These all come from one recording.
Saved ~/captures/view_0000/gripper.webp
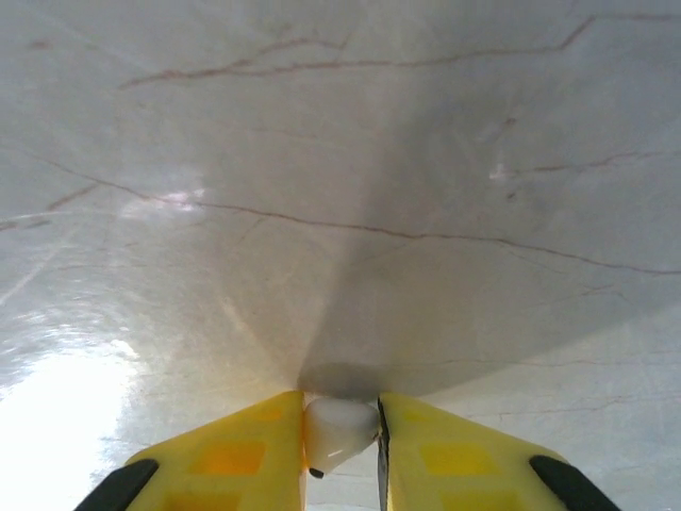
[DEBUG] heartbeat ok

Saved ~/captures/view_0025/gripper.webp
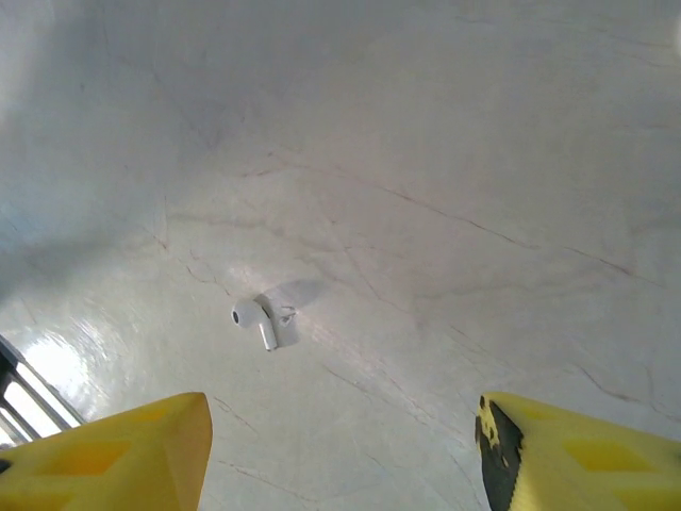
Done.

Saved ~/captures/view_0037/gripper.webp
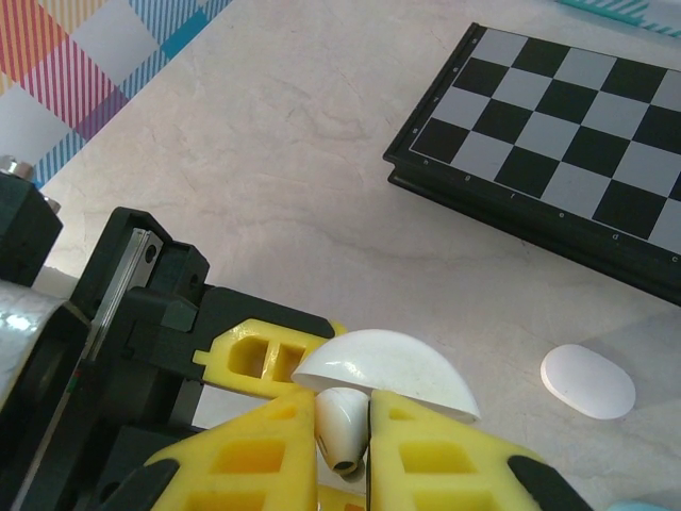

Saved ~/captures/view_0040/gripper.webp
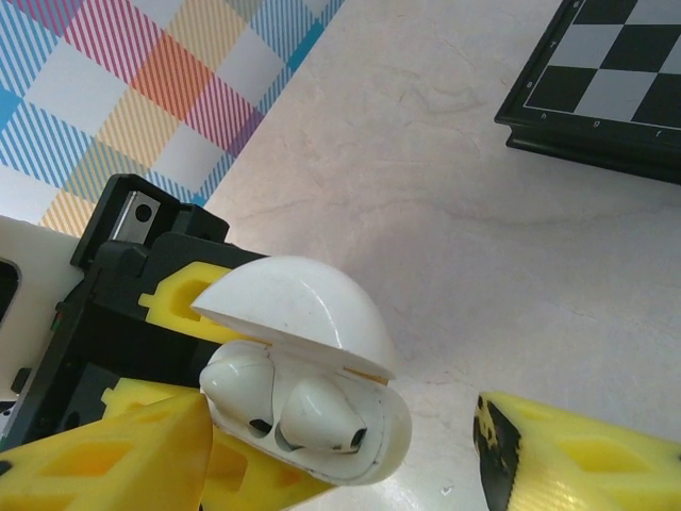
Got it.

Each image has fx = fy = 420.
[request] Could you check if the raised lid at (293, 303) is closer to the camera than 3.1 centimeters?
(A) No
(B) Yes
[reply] (A)
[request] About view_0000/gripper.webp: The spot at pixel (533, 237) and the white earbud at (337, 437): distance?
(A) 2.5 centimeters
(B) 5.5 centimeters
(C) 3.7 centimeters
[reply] (B)
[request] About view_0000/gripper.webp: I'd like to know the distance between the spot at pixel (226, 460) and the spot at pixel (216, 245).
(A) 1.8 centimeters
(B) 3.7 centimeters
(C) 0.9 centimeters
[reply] (B)
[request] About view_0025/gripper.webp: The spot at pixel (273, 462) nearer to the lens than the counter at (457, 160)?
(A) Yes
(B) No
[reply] (B)
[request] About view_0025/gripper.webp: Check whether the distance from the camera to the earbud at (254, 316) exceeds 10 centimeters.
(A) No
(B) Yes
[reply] (B)
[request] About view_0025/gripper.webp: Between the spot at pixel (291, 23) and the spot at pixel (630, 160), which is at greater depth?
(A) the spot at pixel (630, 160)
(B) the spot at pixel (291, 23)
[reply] (B)
